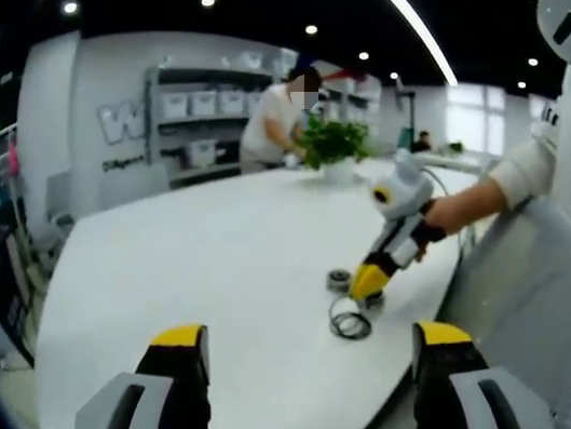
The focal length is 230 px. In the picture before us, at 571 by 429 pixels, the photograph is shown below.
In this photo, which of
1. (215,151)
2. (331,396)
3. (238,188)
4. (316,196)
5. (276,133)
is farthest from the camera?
(215,151)

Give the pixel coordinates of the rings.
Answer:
(350, 325)

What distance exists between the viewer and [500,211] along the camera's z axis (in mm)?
242

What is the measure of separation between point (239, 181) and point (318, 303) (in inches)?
39.18

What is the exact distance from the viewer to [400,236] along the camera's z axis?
0.831 feet

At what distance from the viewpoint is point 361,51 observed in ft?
11.965

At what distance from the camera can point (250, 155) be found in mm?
1628

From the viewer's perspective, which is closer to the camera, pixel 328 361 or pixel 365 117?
pixel 328 361

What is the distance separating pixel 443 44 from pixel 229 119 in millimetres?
3852

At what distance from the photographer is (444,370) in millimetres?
55

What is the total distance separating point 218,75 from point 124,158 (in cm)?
140.4

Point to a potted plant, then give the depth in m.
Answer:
(330,144), 0.925 m

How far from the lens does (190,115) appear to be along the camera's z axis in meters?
2.025

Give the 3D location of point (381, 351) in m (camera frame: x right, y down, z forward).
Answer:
(0.107, 0.158, 0.212)

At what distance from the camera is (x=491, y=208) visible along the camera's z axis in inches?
9.42

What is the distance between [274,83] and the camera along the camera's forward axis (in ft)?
7.976

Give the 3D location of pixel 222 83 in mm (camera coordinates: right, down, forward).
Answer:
(-816, -1633, 2479)

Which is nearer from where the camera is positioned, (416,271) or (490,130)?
(416,271)
